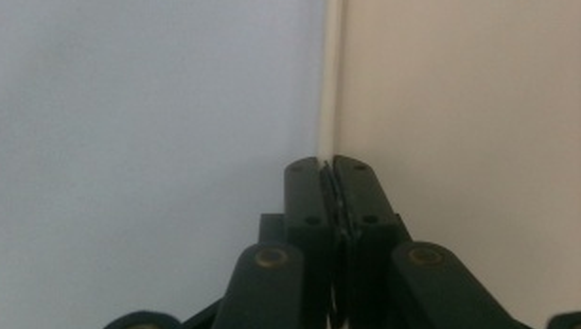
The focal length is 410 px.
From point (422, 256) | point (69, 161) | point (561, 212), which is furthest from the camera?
point (69, 161)

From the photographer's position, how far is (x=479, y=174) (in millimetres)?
95

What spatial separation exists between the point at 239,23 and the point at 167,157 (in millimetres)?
43

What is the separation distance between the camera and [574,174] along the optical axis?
0.094 metres

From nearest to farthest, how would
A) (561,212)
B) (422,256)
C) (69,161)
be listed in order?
(422,256) < (561,212) < (69,161)

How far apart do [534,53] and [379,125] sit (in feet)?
0.134

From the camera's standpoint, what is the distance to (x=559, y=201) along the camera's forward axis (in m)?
0.093

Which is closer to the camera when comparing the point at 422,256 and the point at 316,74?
the point at 422,256

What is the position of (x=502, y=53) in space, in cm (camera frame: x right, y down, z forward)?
(5.0, -2.6, 9.7)

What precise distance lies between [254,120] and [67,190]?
0.183 feet

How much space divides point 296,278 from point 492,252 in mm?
53

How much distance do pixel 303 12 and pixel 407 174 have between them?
5.6 cm

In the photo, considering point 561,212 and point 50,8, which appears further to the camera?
point 50,8

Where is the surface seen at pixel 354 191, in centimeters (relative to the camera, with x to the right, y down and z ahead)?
(1.3, 0.6, 8.4)

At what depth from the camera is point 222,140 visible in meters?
0.115

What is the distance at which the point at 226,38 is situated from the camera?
0.385 feet

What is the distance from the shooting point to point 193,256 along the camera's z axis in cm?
11.2

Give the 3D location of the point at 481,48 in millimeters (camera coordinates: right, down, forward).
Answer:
(45, -27, 97)

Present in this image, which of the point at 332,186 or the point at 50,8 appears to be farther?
the point at 50,8

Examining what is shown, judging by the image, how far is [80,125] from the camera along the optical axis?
115 millimetres

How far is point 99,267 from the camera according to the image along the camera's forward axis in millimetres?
111

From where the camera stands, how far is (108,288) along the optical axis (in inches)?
4.36
